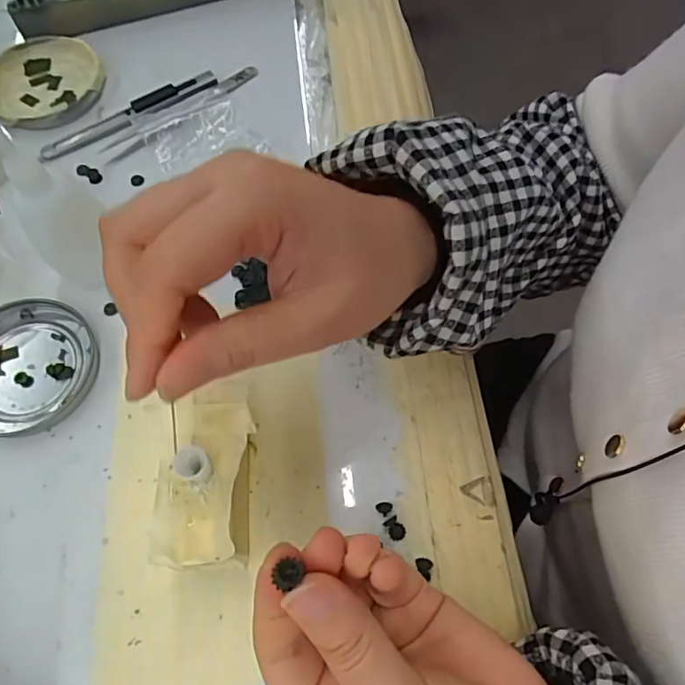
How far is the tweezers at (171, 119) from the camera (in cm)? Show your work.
Opposite edges: (104, 162), (257, 72)
Actual span parallel to the image plane ≈ 12.2 cm
Apparent span = √((257 - 104)² + (162 - 72)²) = 178 px
Focal length ≈ 530 px
Depth = focal length × actual span / apparent span = 530 × 12.2 / 178 = 36.3 cm
